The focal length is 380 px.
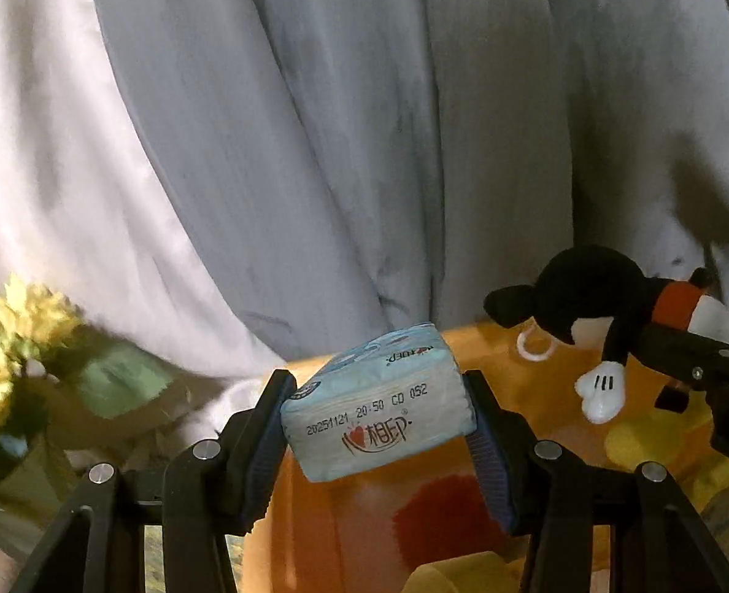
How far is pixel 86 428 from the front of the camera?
1.047 ft

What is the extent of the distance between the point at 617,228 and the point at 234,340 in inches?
15.08

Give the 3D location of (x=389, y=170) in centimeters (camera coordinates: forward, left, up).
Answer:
(24.7, -1.7, 8.6)

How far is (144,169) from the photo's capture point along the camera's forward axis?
28.4cm

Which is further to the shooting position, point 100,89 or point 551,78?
point 100,89

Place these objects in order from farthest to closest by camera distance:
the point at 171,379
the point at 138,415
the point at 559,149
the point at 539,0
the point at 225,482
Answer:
the point at 138,415 > the point at 171,379 > the point at 559,149 > the point at 539,0 > the point at 225,482

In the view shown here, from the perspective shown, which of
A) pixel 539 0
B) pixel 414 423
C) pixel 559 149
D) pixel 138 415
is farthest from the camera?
pixel 138 415

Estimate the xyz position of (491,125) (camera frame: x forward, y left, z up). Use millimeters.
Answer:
(215, -81, 109)

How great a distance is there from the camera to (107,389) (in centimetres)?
23.5

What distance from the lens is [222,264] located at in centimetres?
30.5

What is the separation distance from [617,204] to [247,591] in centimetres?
37.6

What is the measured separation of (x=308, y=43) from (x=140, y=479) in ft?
0.776

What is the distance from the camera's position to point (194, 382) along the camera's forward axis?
34.5 centimetres

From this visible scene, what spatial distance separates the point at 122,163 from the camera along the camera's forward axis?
271mm

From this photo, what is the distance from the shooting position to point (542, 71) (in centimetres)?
19.7

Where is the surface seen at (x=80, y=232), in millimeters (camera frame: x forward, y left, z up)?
(242, 234, 49)

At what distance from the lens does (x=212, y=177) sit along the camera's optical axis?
0.226 metres

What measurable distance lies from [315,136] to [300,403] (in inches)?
7.26

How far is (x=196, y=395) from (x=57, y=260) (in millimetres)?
198

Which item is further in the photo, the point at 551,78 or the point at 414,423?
the point at 551,78

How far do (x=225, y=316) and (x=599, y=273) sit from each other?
1.047 ft

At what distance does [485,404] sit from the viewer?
0.094m

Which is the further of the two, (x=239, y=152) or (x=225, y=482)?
(x=239, y=152)
